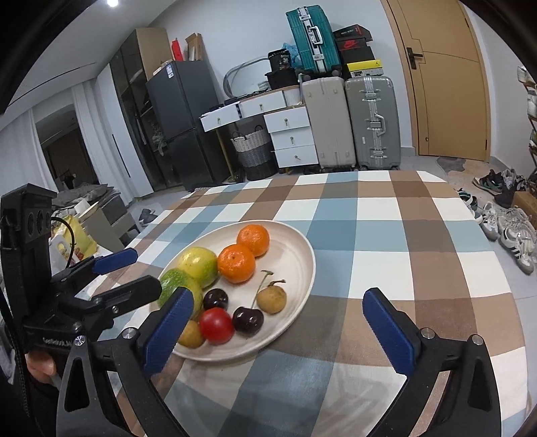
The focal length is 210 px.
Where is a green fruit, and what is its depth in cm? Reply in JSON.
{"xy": [198, 261], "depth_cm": 20.9}
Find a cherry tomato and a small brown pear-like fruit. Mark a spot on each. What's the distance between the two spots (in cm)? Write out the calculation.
Cherry tomato: pixel (215, 322), depth ≈ 15.6 cm
Small brown pear-like fruit: pixel (271, 298), depth ≈ 17.1 cm
Offset across the image ≈ 5.1 cm
Depth offset = 17.1 - 15.6 = 1.5 cm
Distance = √(offset across the image² + depth offset²) = √(5.1² + 1.5²) = 5.3 cm
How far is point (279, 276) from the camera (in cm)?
21.9
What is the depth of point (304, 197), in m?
0.362
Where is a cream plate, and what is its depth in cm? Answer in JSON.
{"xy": [289, 257], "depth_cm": 23.7}
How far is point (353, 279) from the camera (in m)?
0.194
